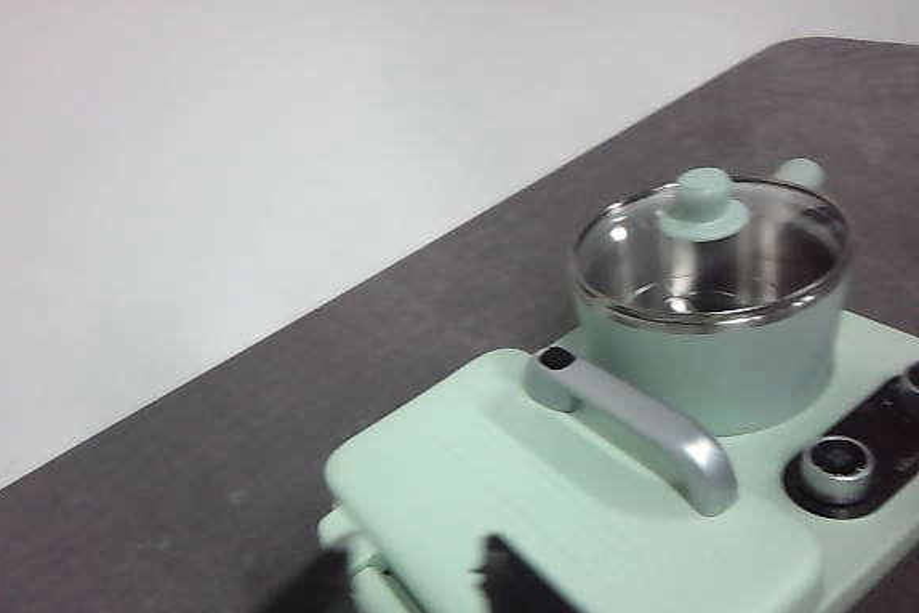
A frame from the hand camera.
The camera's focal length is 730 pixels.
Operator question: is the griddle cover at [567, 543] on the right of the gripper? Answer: Yes.
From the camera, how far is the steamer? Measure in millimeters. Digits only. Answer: 390
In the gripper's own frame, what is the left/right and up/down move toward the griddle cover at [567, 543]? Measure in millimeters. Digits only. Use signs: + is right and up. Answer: [74, -133]
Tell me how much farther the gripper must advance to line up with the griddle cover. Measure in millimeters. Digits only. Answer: 212
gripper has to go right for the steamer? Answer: Yes.
